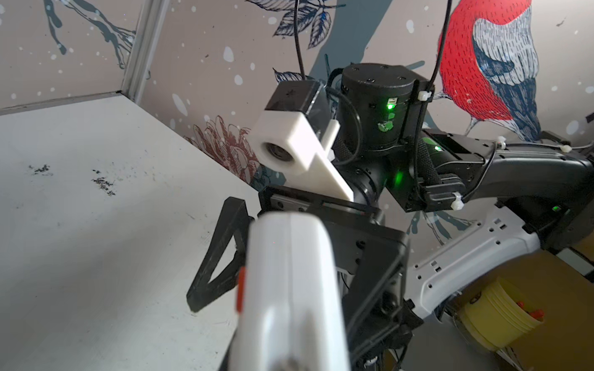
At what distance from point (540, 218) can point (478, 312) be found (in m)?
0.447

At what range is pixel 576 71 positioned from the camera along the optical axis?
57.6 cm

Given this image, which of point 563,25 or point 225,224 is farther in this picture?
point 563,25

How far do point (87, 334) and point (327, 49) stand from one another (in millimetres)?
636

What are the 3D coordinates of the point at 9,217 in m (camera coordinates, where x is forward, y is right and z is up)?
(0.360, -0.393, -0.041)

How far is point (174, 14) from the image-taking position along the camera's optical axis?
2.251ft

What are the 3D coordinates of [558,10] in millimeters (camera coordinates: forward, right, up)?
(539, 471, 297)

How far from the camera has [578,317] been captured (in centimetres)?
81.7

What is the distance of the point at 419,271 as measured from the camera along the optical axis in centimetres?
46.1

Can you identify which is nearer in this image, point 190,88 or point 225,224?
point 225,224

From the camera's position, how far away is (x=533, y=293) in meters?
0.819

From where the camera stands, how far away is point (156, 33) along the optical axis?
71.1cm

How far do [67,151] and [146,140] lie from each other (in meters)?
0.173

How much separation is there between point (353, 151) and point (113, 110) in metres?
0.659

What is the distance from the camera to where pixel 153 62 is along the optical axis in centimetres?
74.8

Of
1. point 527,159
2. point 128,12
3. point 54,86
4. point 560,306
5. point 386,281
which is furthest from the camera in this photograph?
point 560,306

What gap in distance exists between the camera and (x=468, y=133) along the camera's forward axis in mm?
652

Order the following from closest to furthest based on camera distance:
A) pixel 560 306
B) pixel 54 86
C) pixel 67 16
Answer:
pixel 67 16 < pixel 54 86 < pixel 560 306

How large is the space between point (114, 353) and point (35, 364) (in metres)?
0.073

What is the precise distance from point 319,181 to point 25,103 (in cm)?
68.1

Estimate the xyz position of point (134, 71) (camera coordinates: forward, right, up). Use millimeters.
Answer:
(741, -451, 296)

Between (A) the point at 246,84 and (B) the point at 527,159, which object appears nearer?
(B) the point at 527,159

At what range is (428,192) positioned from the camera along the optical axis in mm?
268
